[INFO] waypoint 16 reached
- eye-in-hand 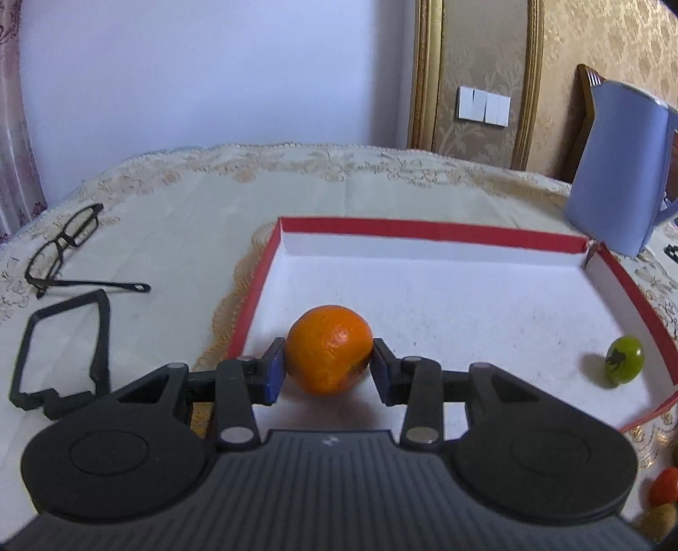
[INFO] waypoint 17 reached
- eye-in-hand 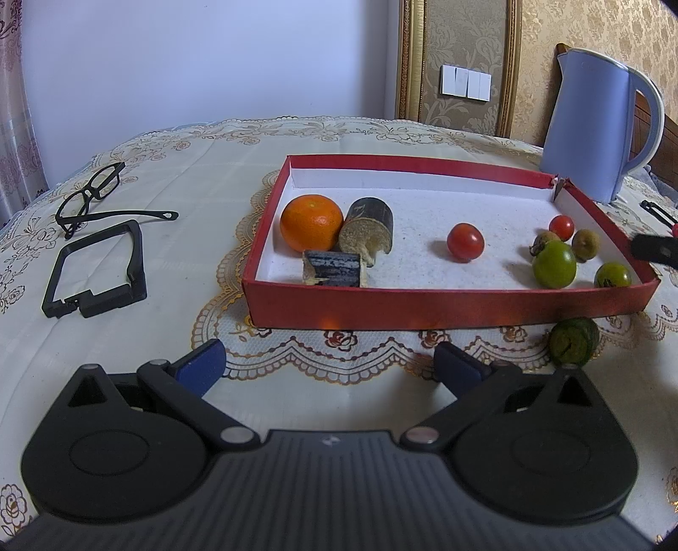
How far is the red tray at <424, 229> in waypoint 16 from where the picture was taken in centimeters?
Approx. 24.3 cm.

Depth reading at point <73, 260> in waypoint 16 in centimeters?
Approx. 24.9 cm.

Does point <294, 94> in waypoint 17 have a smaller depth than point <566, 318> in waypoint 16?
No.

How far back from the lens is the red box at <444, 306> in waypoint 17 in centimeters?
Approx. 14.9 cm.

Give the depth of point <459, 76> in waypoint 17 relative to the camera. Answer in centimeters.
Approx. 72.0 cm.

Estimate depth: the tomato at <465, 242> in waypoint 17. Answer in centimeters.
Approx. 20.1 cm.

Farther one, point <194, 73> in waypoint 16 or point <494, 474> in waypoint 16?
Point <194, 73> in waypoint 16.

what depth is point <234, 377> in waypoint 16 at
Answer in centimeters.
Approx. 8.9 cm.

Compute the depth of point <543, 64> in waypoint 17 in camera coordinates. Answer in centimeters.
Approx. 72.9 cm.

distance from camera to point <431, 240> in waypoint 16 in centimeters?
Approx. 24.6 cm.

